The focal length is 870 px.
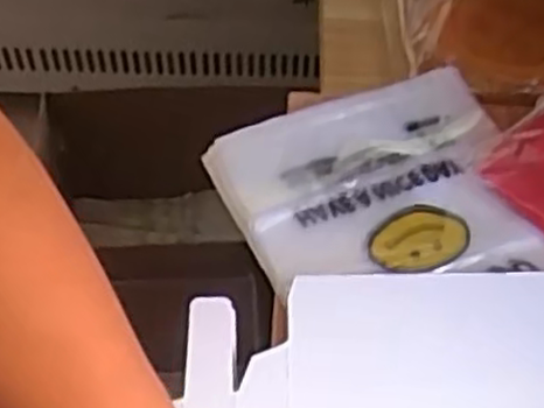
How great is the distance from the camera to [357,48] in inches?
31.57

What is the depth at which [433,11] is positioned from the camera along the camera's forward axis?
702 mm

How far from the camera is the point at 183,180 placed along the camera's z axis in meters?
1.361

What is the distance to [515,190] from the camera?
0.571 meters

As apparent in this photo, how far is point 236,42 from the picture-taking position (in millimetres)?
1483

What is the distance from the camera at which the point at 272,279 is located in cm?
55.2

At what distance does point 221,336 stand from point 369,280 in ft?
0.311

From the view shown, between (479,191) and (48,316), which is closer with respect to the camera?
(48,316)

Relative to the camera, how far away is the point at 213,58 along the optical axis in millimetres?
1504

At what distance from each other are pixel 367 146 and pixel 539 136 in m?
0.120

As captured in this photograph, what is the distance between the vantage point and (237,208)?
1.912 feet

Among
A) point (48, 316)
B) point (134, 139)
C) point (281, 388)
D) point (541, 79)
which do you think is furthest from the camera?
point (134, 139)

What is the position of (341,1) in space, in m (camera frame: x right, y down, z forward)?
(0.066, -0.192, 0.823)

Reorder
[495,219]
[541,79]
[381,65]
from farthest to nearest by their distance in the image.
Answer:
[381,65] > [541,79] > [495,219]

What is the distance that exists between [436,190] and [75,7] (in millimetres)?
1007

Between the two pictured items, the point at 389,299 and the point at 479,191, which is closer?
the point at 389,299

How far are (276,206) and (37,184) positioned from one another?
0.268 meters

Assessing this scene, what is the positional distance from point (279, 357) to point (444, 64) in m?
0.278

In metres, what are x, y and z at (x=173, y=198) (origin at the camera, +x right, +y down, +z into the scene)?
(-0.155, -0.008, 1.397)

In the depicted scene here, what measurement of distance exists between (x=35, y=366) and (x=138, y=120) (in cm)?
99.3

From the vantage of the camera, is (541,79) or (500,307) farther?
(541,79)

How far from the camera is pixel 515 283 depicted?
52.5 cm

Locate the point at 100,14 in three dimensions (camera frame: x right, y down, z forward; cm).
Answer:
(-27.9, -31.2, 146.1)
